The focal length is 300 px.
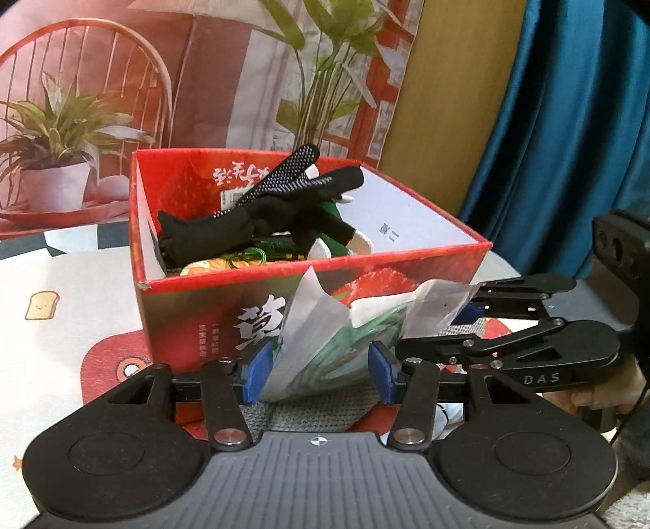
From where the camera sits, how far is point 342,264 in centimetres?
16.3

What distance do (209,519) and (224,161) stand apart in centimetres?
33.7

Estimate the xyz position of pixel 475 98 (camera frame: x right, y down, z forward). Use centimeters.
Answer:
(42.9, -48.0, 64.1)

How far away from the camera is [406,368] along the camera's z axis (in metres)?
0.100

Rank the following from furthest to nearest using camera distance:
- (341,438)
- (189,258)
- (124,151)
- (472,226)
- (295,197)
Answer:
(472,226) → (124,151) → (295,197) → (189,258) → (341,438)

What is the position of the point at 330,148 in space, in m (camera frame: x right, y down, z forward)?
(0.029, -0.293, 0.665)

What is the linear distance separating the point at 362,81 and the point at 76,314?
69.1 cm

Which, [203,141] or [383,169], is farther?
[383,169]

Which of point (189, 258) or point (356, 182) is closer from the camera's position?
point (189, 258)

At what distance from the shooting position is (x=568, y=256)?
0.514m

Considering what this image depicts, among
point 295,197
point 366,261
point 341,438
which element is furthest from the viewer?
point 295,197

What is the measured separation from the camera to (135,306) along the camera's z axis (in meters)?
0.256

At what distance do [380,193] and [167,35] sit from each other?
17.56 inches

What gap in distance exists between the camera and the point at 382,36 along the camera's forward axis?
0.530m

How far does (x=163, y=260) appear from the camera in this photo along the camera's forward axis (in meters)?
0.222

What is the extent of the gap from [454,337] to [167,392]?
147 mm

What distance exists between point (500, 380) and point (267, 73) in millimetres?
602

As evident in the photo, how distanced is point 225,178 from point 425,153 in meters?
0.624

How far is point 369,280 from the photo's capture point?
185mm

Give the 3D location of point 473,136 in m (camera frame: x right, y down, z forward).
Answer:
(0.432, -0.384, 0.701)

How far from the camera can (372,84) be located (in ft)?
1.983

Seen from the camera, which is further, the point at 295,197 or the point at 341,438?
the point at 295,197

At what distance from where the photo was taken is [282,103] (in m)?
0.542
